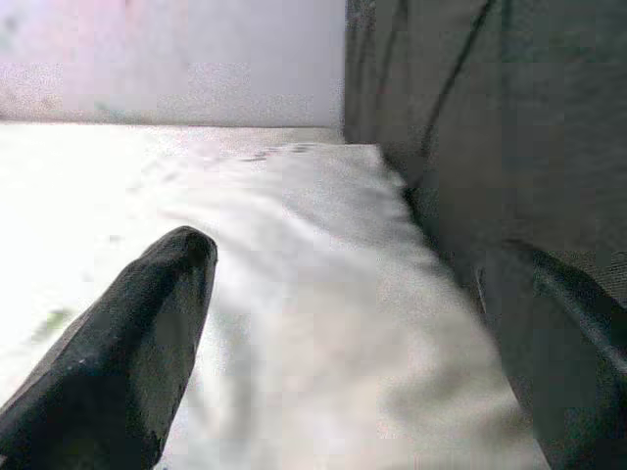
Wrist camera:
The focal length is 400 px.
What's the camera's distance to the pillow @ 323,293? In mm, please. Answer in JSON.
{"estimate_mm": 226}
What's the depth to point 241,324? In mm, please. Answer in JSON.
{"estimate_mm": 209}
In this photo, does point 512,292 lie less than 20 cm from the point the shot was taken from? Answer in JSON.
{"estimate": true}
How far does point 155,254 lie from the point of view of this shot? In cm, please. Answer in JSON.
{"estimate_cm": 8.1}
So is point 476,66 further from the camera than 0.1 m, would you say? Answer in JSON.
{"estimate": true}
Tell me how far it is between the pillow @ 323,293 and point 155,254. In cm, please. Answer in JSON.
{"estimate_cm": 15.3}
